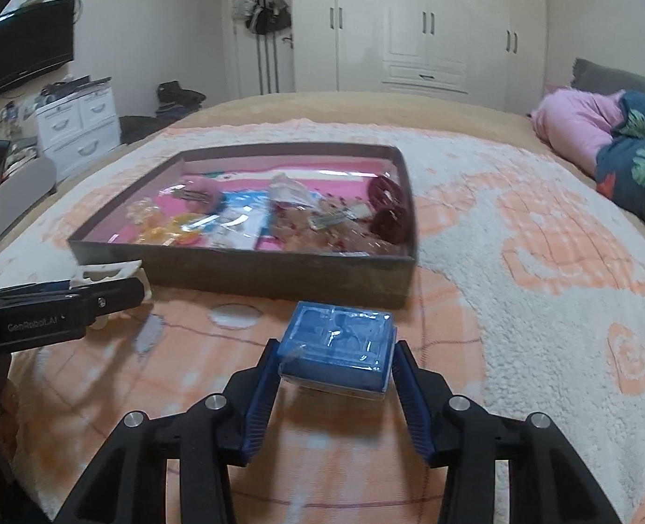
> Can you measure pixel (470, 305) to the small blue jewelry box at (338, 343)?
104 mm
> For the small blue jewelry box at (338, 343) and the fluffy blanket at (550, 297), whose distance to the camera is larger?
the fluffy blanket
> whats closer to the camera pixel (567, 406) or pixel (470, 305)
pixel (567, 406)
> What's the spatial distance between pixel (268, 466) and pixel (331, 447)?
28 mm
